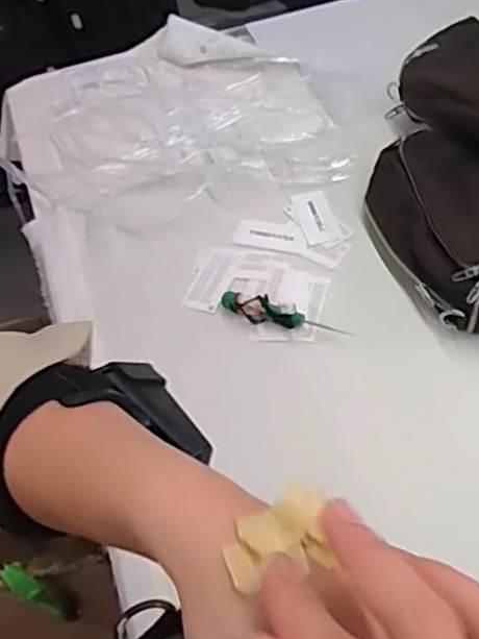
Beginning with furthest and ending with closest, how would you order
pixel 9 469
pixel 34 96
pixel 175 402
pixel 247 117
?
pixel 34 96 > pixel 247 117 > pixel 175 402 > pixel 9 469

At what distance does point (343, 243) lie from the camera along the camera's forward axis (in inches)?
28.71

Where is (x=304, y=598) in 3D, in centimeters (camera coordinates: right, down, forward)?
(2.0, 8.0, 18.8)

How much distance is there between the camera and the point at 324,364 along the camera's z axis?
0.637 metres

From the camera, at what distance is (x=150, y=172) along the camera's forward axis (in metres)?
0.845

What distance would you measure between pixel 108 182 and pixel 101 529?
638 millimetres

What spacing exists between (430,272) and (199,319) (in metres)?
0.243

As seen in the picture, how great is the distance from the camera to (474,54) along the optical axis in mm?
782

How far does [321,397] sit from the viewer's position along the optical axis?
62.0 centimetres

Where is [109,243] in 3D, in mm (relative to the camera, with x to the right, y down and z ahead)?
(-139, -87, 796)

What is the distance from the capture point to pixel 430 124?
0.758 metres

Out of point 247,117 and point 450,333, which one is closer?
point 450,333

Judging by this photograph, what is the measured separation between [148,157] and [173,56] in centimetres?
27.0

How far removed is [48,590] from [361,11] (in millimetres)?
957

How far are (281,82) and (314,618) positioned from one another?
862mm

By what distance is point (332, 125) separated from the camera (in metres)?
0.867

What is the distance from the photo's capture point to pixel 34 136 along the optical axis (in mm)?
967

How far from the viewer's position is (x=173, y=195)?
801 mm

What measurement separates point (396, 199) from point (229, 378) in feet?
0.854

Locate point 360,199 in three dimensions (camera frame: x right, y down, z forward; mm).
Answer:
(143, -139, 749)

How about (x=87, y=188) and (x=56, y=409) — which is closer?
(x=56, y=409)

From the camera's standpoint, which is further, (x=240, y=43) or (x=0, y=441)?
(x=240, y=43)

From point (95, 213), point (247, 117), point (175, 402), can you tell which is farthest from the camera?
point (247, 117)
